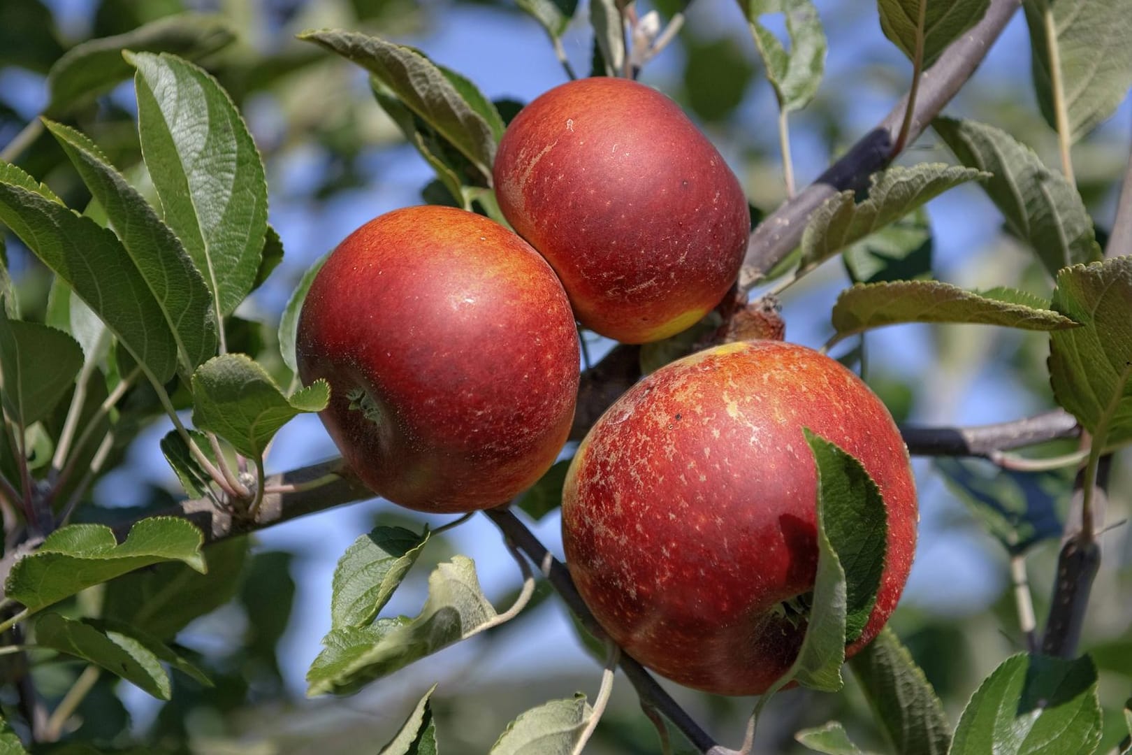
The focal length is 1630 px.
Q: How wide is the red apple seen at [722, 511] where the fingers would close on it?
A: 73 millimeters
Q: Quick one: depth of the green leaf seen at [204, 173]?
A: 381 millimeters
